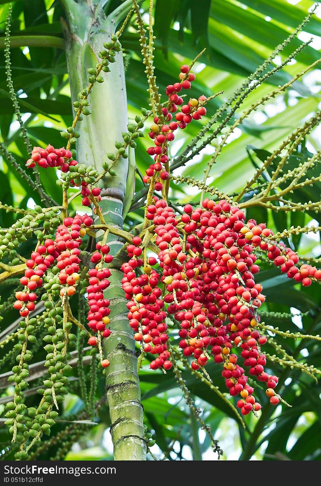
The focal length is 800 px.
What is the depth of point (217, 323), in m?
1.471
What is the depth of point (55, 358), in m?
1.431
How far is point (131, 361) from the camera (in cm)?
153.1
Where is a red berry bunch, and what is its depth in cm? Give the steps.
Location: (208, 290)
Opposite edges: (155, 196), (250, 410)
Apparent size = √((250 − 155)² + (410 − 196)²) = 234 px
True size ≈ 42.0 cm
Depth = focal length × true size ÷ apparent size = 800 × 42.0 ÷ 234 = 143.6 cm
